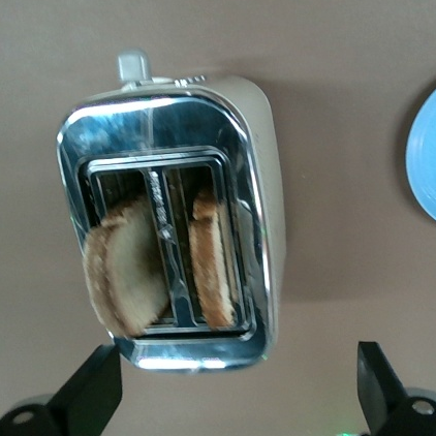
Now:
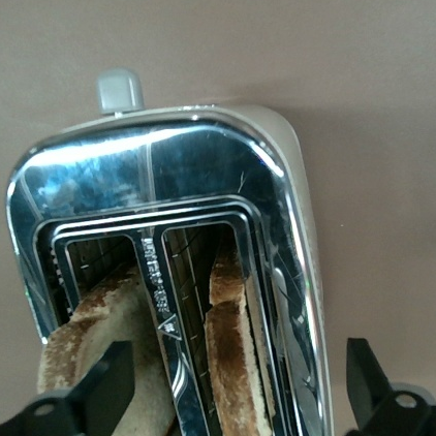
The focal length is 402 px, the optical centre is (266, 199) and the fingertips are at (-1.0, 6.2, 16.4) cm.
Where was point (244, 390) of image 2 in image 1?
[212, 269]
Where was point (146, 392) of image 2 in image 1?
[149, 279]
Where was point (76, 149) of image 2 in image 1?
[106, 110]
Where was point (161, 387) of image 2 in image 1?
[159, 279]
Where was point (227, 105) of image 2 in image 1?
[213, 79]
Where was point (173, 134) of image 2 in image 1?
[172, 103]
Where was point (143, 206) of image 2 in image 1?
[151, 151]
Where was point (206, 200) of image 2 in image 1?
[193, 149]
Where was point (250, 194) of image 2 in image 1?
[223, 147]
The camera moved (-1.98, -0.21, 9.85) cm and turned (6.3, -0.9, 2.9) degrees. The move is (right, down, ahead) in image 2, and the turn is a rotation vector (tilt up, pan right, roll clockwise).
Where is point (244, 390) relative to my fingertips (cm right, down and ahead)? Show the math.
In image 1: (212, 269)
Lens distortion: small
Corrected for the turn = (212, 269) rotated by (-6.3, 0.9, -2.9) degrees = (222, 318)
Shift in y = 318 − 390 = -72 px
Pixels from centre = 318 − 199 = 119 px
Depth = (focal length × move down − pixels from centre × move ahead) / shift = (402 × (-0.21) − 119 × 9.85) / (-72) = (-84.42 − 1172.15) / (-72) = -1256.57 / (-72) = 17.5 cm
Right of the camera = (x − centre x) × depth / focal length = (244 − 266) × 17.5 / 402 = -1.0 cm
Down from the camera = (y − centre y) × depth / focal length = (390 − 199) × 17.5 / 402 = 8.3 cm
From the fingertips = (right, down, depth) − fingertips = (-1.0, 8.3, 17.5) − (-1.0, 6.2, 16.4) = (0.0, 2.1, 1.1) cm
Between the fingers? no
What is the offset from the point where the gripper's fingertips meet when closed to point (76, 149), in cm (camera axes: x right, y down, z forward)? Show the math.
In image 1: (106, 110)
Lens distortion: small
Corrected for the turn = (106, 110) rotated by (-6.3, 0.9, -2.9) degrees = (113, 164)
Shift in x = 113 − 76 = 37 px
Pixels from centre = 113 − 266 = -153 px
Depth = (focal length × move right − pixels from centre × move ahead) / shift = (402 × (-1.98) − (-153) × 9.85) / 37 = (-795.96 − (-1507.05)) / 37 = 711.09 / 37 = 19.2 cm
Right of the camera = (x − centre x) × depth / focal length = (76 − 266) × 19.2 / 402 = -9.1 cm
Down from the camera = (y − centre y) × depth / focal length = (149 − 199) × 19.2 / 402 = -2.4 cm
From the fingertips = (right, down, depth) − fingertips = (-9.1, -2.4, 19.2) − (-1.0, 6.2, 16.4) = (-8.1, -8.6, 2.8) cm
Between the fingers? no
